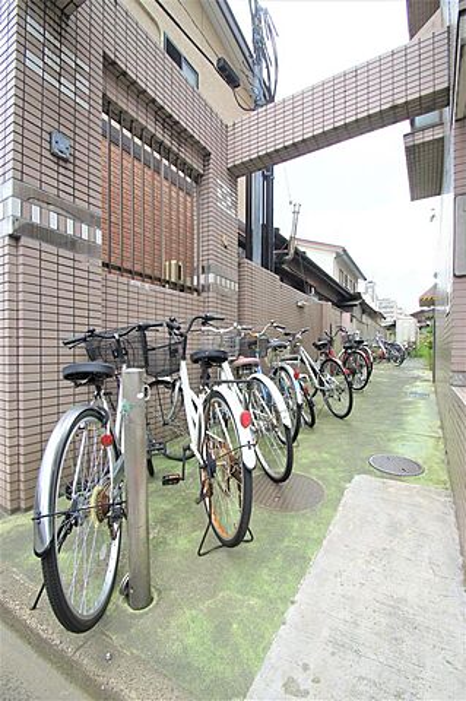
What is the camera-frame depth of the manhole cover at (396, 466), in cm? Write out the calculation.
Edge pixels: (368, 462), (423, 469)
Physical size across the line of sight ≈ 41.2 cm
Size in the image = √((423 - 368)² + (469 - 462)²) = 55 px
Focal length ≈ 290 px
Distance = focal length · physical size / size in the image = 290 · 41.2 / 55 = 217.2 cm
